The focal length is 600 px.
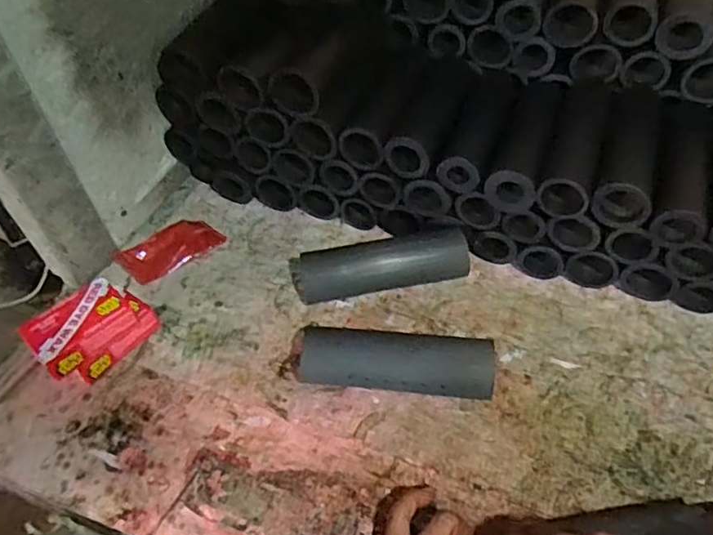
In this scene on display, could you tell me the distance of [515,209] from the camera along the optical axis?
24.29 inches

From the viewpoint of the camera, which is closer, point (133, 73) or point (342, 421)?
point (342, 421)

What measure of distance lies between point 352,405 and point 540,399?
179mm

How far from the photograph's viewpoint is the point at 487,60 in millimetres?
710

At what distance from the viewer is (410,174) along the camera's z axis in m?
0.644

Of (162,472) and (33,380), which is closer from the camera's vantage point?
(162,472)

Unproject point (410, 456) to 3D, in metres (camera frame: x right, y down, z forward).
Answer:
(0.049, 0.169, 0.543)

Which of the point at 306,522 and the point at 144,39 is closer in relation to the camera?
the point at 306,522

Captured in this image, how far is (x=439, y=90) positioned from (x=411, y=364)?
0.334 metres

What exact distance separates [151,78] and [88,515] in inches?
18.54

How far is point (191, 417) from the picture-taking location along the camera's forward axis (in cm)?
58.2

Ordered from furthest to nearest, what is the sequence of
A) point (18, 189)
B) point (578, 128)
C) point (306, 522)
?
point (578, 128) > point (18, 189) > point (306, 522)

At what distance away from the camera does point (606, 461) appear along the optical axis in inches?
20.73

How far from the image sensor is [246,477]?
0.539 metres

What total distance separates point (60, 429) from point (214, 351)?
154 millimetres

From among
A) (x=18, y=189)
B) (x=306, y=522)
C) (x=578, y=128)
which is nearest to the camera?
(x=306, y=522)

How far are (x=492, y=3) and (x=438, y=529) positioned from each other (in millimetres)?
537

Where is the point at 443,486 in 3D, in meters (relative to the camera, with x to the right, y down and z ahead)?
(0.075, 0.188, 0.523)

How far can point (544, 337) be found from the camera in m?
0.617

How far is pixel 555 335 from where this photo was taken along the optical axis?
616 mm

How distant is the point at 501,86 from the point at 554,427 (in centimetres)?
39.7

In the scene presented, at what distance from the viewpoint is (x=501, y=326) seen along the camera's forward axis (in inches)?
24.87

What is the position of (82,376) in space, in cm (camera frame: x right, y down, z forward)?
(-26.8, 10.6, 60.5)
